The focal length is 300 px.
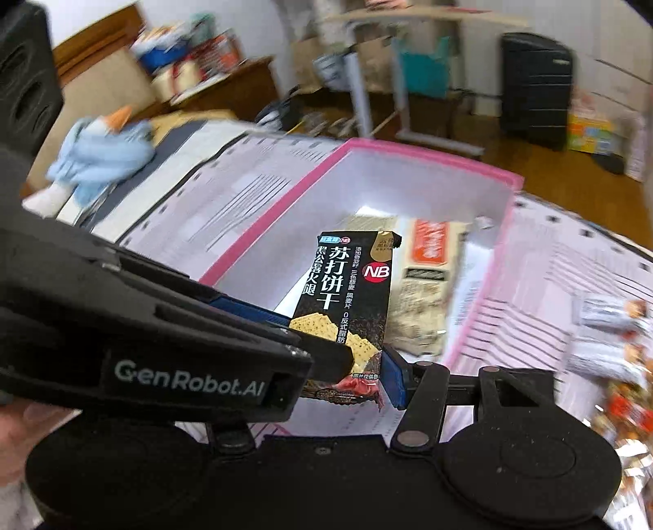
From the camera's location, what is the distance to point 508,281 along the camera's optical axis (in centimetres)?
29.1

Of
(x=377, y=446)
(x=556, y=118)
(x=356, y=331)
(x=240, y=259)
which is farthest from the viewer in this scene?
(x=556, y=118)

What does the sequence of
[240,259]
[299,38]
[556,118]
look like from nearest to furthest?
[240,259] < [556,118] < [299,38]

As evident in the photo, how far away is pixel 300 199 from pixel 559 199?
3.667 ft

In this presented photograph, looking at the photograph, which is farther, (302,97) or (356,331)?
(302,97)

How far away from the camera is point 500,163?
1048 mm

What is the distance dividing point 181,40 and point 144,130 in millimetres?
498

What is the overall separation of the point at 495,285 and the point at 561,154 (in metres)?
1.351

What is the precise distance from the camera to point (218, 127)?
768mm

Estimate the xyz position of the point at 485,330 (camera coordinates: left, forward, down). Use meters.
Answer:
(-0.161, 0.267, 0.045)

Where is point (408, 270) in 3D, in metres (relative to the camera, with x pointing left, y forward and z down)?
(-0.082, 0.282, -0.013)

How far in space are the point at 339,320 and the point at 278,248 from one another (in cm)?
18.8

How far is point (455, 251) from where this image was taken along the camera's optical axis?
0.945 ft

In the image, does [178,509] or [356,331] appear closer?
[178,509]

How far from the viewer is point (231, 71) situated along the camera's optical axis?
95.9 centimetres

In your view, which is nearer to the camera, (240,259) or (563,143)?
(240,259)

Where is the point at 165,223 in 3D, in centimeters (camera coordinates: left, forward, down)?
(30.5, 53.3, -12.0)

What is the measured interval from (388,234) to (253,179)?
428mm

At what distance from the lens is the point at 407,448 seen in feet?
0.178

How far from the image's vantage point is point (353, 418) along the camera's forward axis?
0.797ft

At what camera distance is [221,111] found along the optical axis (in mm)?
981

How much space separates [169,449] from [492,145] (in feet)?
4.944

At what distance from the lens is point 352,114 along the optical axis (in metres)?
1.438
